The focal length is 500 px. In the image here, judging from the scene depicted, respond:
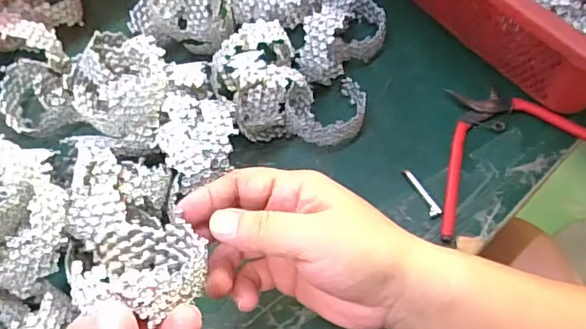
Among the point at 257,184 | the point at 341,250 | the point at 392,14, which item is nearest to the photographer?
the point at 341,250

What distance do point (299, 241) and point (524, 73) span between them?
0.26 meters

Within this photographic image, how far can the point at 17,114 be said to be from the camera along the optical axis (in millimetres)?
421

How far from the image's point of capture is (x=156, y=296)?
0.692ft

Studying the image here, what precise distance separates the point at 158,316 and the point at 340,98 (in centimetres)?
25.9

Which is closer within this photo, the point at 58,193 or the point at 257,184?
the point at 257,184

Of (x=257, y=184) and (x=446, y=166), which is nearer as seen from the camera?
(x=257, y=184)

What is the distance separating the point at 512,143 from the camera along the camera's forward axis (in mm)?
390

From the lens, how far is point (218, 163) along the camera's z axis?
0.35m

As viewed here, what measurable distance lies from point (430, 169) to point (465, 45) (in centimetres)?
12.9

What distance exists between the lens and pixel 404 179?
0.38 meters

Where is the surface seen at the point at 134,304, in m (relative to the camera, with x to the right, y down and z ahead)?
(-0.065, 0.058, 0.208)

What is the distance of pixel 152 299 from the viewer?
0.690 ft

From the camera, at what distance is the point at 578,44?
0.31 metres

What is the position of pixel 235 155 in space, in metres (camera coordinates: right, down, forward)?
(-0.046, -0.008, 0.403)

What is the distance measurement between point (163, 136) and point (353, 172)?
14.3cm

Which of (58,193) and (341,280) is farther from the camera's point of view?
(58,193)

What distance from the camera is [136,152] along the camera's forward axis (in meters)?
0.36

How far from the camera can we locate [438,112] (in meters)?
0.41

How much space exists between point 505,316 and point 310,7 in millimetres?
284

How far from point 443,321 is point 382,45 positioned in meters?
0.26

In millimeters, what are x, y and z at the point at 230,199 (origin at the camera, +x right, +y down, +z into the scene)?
(-33, 19, 269)

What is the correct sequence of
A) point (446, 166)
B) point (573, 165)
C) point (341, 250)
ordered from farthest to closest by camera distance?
point (573, 165), point (446, 166), point (341, 250)
